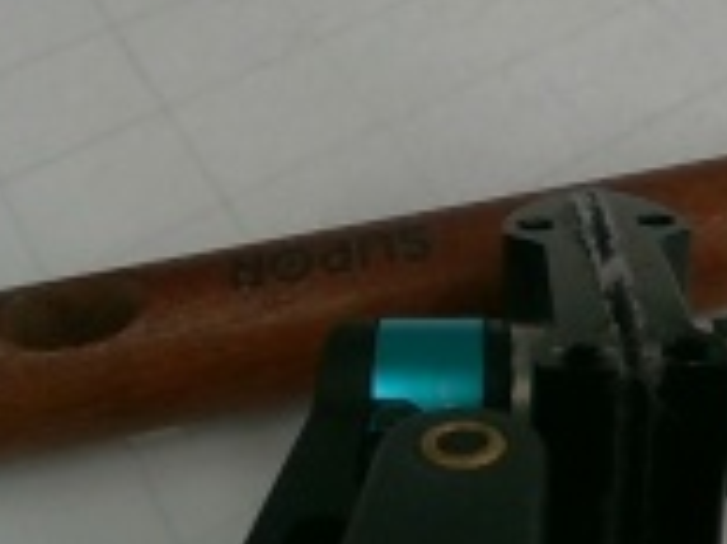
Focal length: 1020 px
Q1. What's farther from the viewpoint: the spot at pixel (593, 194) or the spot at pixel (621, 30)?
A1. The spot at pixel (621, 30).

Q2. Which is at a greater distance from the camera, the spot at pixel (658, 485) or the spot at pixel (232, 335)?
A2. The spot at pixel (232, 335).

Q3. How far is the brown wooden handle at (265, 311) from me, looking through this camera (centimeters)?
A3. About 10.6 centimeters.

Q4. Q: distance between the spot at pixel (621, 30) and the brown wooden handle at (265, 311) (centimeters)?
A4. About 7.7 centimeters.

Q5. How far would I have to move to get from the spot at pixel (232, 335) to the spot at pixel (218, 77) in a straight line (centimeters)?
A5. About 5.2 centimeters.

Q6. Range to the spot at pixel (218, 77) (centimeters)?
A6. About 15.0 centimeters.

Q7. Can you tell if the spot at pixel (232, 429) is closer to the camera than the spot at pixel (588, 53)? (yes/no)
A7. Yes.

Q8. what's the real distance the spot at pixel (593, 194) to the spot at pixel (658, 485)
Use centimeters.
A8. About 3.1 centimeters.

